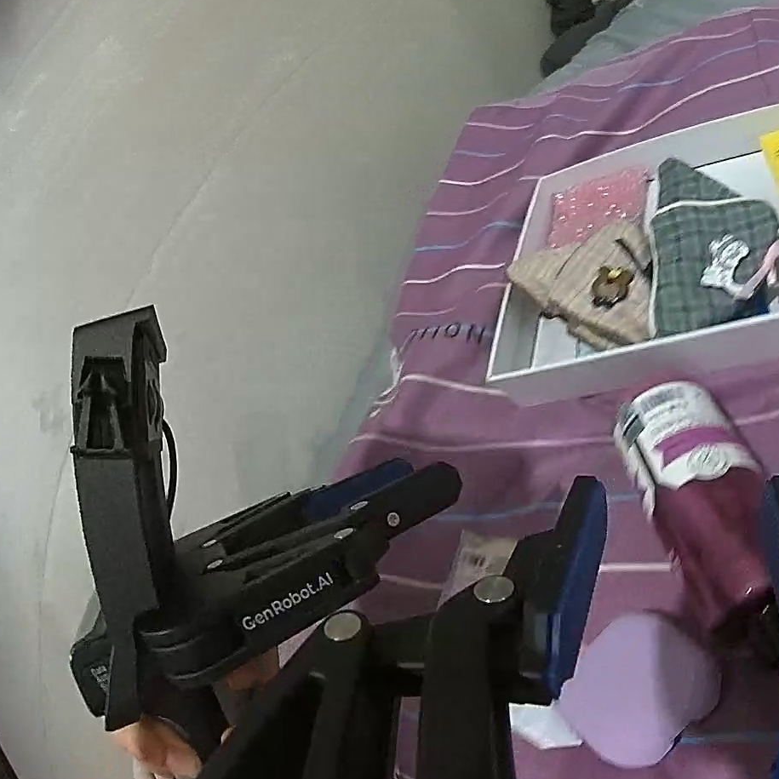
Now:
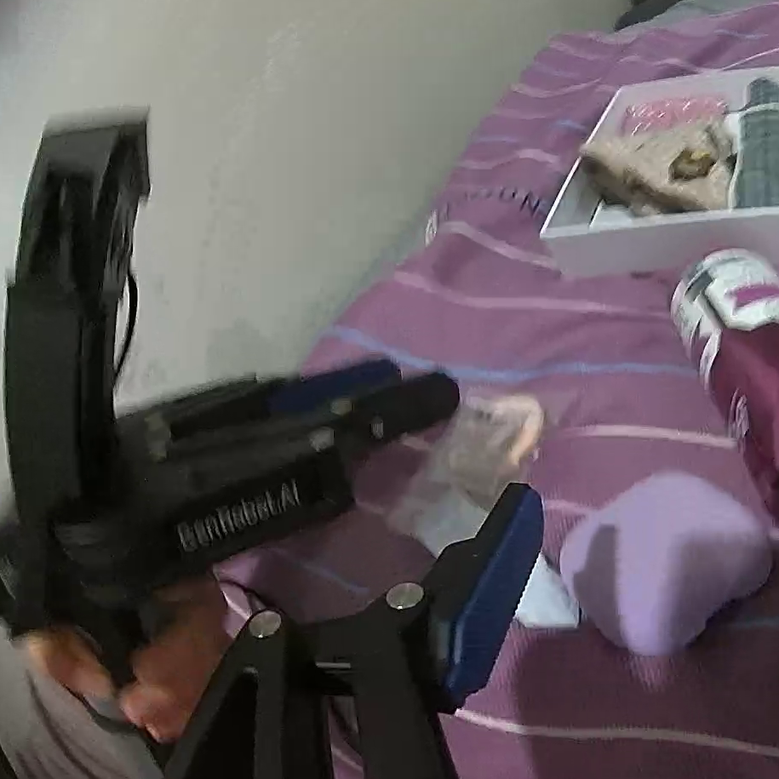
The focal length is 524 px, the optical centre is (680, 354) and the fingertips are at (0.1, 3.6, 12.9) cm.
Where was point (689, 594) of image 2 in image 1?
[659, 717]
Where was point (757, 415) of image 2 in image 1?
[693, 561]
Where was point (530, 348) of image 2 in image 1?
[501, 490]
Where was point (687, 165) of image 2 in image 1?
[606, 286]
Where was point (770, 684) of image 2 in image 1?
out of view
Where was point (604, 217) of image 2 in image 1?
[545, 339]
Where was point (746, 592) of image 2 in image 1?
[703, 713]
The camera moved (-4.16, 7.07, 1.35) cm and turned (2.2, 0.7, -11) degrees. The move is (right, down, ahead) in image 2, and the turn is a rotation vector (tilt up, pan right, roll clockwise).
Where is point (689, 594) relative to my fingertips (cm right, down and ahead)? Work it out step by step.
Match in image 1: (659, 717)
Lens distortion: too large to triangulate
Depth ≈ 14.6 cm
Right of the camera ≈ 0.3 cm
Down from the camera ≈ 7.2 cm
Offset = (right, down, depth) - fingertips = (0.3, 7.2, 14.6) - (0.1, 3.6, 12.9) = (0.2, 3.6, 1.7) cm
If I closed now, would that point be between the fingertips? no
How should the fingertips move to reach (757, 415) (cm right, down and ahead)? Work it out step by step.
Match in image 1: (693, 561)
Lens distortion: too large to triangulate
Depth ≈ 17.4 cm
Right of the camera = (x - centre x) × depth / focal length = (757 - 680) × 17.4 / 524 = 2.6 cm
Down from the camera = (y - centre y) × depth / focal length = (415 - 354) × 17.4 / 524 = 2.0 cm
Offset = (right, down, depth) - fingertips = (2.6, 2.0, 17.4) - (0.1, 3.6, 12.9) = (2.5, -1.6, 4.5) cm
If I closed now, would that point be between the fingertips? no
